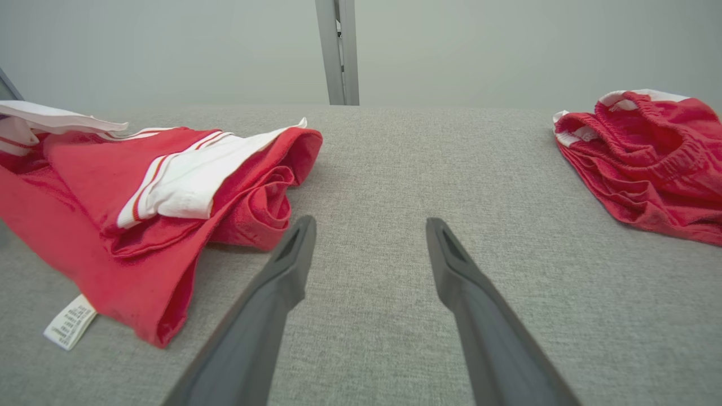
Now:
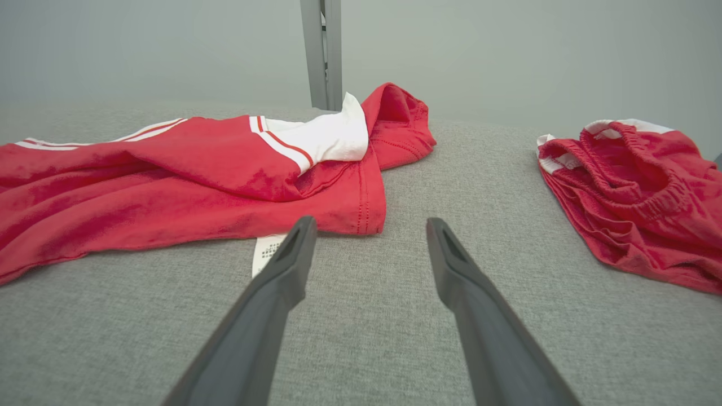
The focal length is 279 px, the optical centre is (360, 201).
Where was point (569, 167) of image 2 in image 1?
[586, 139]
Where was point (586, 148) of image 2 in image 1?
[601, 119]
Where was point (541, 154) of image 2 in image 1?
[558, 129]
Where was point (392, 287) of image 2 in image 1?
[419, 248]
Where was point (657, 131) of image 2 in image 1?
[673, 99]
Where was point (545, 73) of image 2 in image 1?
[560, 58]
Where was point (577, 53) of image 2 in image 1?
[592, 35]
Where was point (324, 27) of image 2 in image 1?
[339, 33]
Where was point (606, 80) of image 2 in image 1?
[623, 61]
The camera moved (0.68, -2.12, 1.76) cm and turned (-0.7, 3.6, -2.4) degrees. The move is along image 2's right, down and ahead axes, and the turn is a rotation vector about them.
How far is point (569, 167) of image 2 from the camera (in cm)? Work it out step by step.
In image 1: (586, 139)
Lens distortion: small
Corrected for the turn = (586, 139) rotated by (0.7, -3.6, 2.4) degrees = (561, 147)
Disparity in y = 147 - 167 = -20 px
Pixels from centre = 147 - 201 = -54 px
Depth = (focal length * move down - pixels from centre * move ahead) / disparity = (279 * (-2.12) - (-54) * 1.76) / (-20) = (-591.48 - (-95.04)) / (-20) = -496.44 / (-20) = 24.8 cm
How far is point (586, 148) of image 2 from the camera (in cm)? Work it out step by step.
In image 1: (601, 119)
Lens distortion: too large to triangulate
Estimated depth: about 23.6 cm
